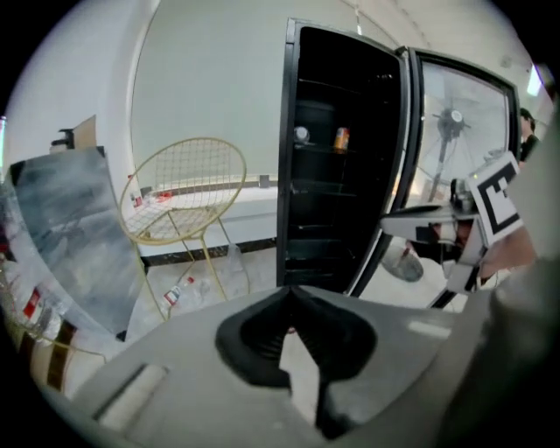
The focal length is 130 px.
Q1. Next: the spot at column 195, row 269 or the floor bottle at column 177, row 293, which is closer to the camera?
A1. floor bottle at column 177, row 293

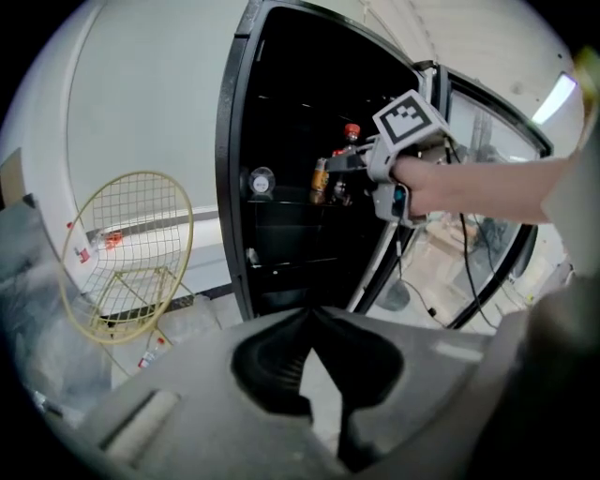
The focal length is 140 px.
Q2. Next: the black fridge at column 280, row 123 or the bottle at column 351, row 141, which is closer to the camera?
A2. bottle

